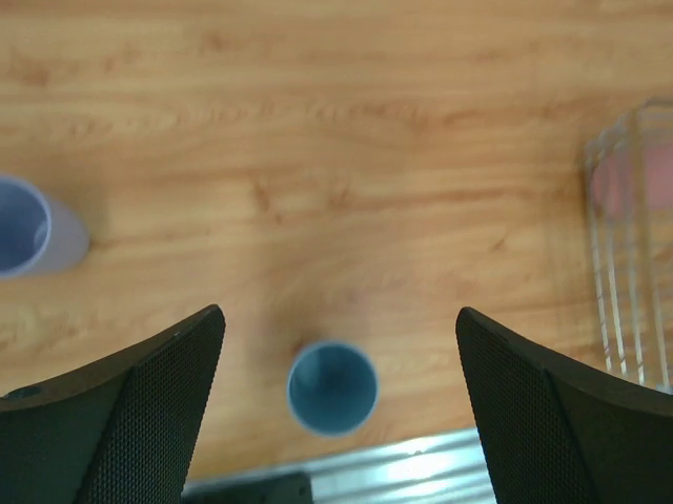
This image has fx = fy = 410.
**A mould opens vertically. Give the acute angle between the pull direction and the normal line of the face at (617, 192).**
About 89°

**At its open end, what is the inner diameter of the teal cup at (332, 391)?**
About 0.07 m

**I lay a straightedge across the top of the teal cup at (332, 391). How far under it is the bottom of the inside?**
About 0.10 m

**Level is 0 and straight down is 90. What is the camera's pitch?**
About 80°

